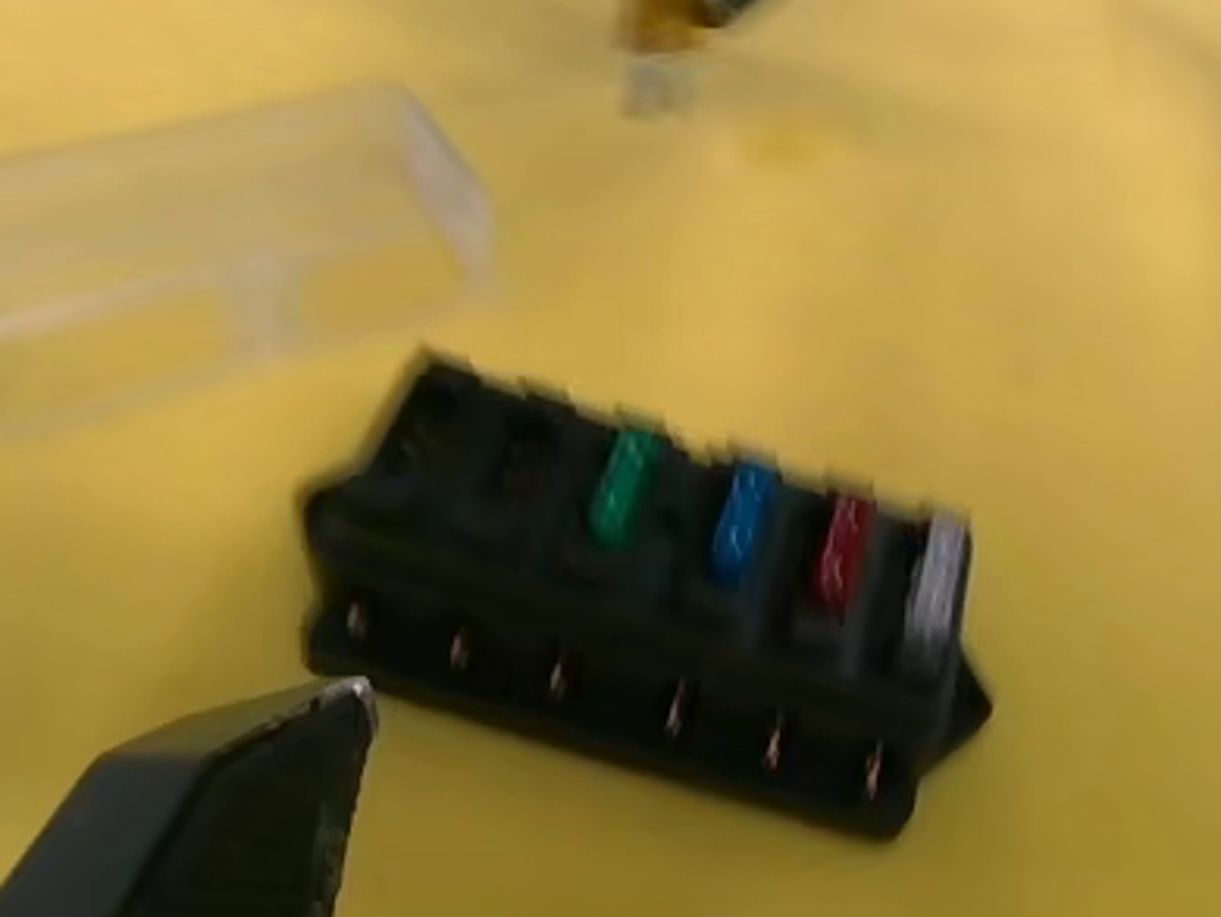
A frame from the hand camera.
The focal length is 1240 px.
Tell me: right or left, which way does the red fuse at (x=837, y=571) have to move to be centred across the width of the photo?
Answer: left
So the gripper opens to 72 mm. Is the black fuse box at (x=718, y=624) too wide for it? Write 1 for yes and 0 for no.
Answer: 0
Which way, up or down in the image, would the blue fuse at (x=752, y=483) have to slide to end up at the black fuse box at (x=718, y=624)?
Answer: down
